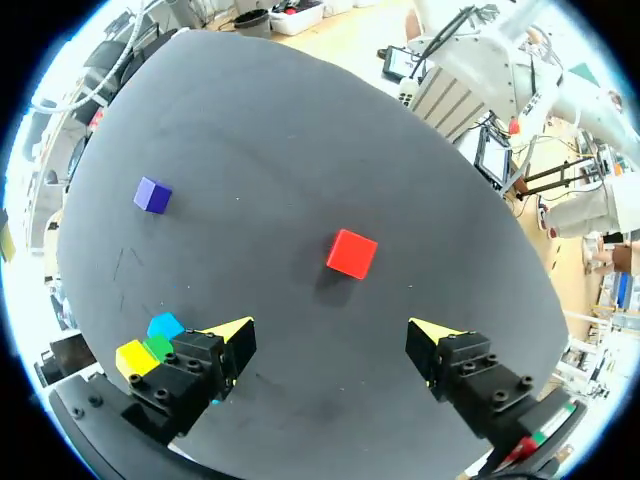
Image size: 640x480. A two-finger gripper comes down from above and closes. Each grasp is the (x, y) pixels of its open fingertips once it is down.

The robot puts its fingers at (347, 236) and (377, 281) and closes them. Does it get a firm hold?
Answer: No

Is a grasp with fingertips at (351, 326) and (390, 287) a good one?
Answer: No

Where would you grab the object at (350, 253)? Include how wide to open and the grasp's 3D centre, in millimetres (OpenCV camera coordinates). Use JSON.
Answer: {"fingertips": [[320, 242], [376, 265]], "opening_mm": 52, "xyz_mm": [16, 8, 179]}

